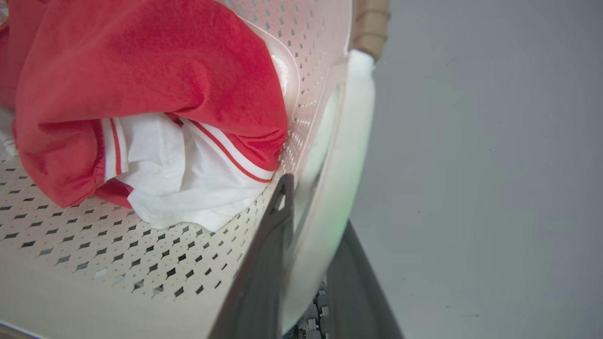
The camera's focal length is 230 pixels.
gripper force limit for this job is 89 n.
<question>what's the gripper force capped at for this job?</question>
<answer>the gripper force is capped at 89 n.</answer>
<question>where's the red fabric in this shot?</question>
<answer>the red fabric is inside the pale basket with the holes in it.</answer>
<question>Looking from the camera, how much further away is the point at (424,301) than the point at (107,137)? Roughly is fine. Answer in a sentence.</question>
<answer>Measured from the camera, the point at (424,301) sits behind the point at (107,137) by 28 cm.</answer>
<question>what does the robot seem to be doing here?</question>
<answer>it seems to be gripping the rim of a laundry basket, maybe to move it.</answer>
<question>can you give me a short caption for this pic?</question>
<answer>a gripper at the edge of a pale perforated basket holding red and white clothes.</answer>
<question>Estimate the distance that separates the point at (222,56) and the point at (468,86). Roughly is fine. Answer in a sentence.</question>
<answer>The direct distance between the point at (222,56) and the point at (468,86) works out to 46 cm.</answer>
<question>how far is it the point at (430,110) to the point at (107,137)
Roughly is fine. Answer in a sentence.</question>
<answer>The distance separating the point at (430,110) and the point at (107,137) is roughly 47 cm.</answer>
